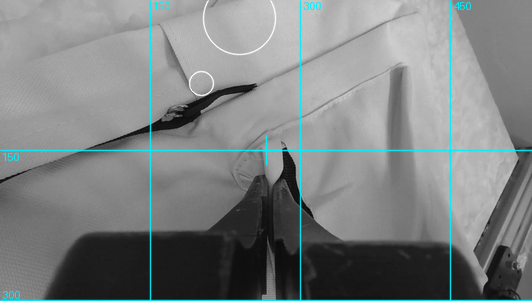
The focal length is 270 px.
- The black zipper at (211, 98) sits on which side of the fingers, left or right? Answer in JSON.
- {"result": "left"}
